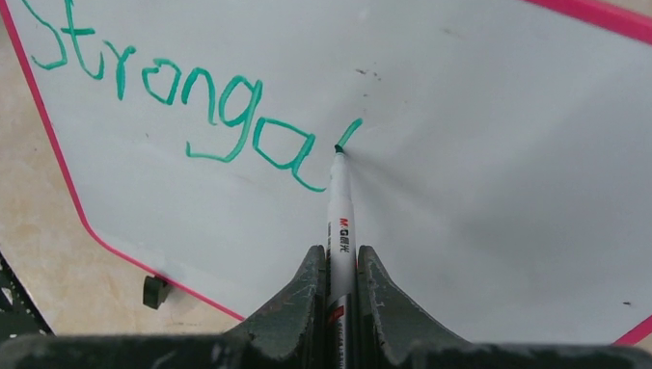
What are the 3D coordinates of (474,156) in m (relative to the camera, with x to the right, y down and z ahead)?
(0.058, -0.011, 0.159)

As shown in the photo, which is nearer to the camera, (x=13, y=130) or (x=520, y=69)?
(x=520, y=69)

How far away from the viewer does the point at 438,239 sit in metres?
0.189

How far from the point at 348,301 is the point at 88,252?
357 millimetres

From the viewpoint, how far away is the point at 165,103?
22.5 cm

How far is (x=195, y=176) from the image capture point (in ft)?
0.820

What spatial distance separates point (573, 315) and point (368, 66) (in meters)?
0.139

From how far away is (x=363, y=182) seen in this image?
0.192 metres

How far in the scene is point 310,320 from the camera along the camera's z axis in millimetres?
81

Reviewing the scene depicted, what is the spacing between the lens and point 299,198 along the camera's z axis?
22.0 cm

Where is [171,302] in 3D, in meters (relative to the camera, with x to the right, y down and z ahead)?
(-0.133, 0.102, 0.367)

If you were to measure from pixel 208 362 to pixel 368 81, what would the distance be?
0.143m

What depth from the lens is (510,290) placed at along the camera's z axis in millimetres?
184

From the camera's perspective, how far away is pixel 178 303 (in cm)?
36.5

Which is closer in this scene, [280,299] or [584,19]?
[280,299]

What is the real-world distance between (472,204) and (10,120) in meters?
0.436

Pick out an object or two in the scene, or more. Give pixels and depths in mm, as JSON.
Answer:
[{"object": "marker", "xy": [339, 199], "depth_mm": 155}, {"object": "whiteboard", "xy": [507, 168], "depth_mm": 155}]
